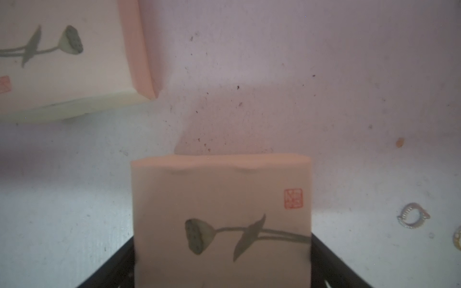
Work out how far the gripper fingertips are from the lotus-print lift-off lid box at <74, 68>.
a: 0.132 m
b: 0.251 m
a
